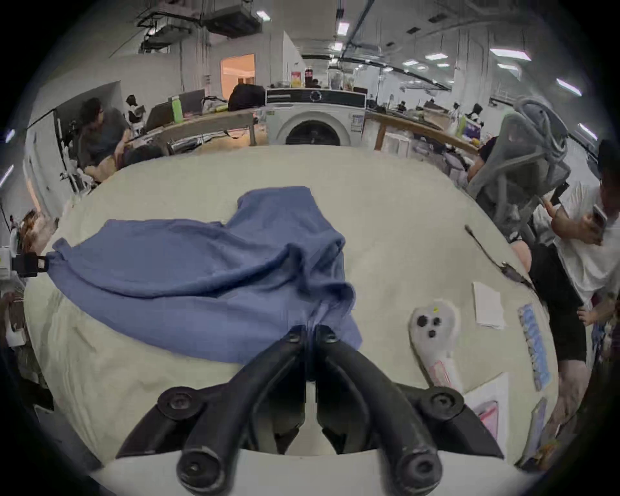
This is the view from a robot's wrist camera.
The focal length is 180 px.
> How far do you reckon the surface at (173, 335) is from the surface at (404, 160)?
about 94.7 cm
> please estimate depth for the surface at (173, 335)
about 15.7 cm
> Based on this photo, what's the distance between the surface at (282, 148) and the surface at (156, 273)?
about 69.2 cm
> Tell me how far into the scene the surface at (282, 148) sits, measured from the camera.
about 71.0 cm
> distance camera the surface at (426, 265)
about 27.0 cm
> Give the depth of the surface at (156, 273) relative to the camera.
about 21.5 cm
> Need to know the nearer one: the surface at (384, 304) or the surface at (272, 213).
the surface at (384, 304)
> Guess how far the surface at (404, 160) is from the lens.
about 70.7 cm
